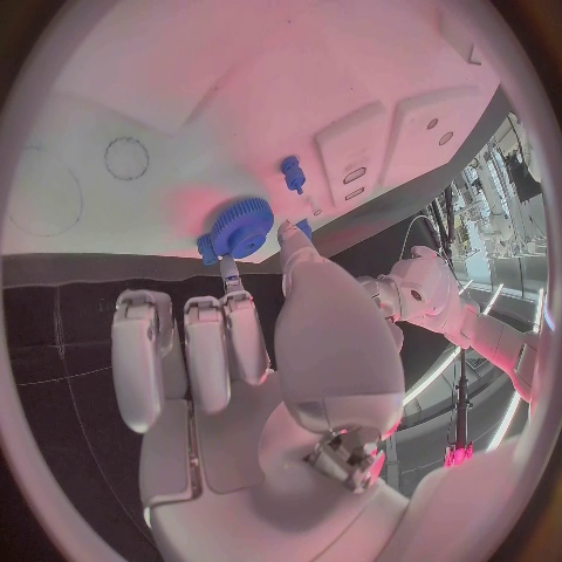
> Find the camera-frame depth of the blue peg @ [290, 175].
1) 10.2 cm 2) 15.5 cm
1
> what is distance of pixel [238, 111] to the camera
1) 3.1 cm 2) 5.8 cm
2
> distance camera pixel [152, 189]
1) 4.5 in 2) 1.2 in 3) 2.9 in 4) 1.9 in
3
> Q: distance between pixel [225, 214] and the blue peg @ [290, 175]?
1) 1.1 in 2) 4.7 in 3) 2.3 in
3
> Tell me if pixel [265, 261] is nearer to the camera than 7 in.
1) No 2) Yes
1
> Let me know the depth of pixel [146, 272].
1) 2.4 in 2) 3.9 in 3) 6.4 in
3
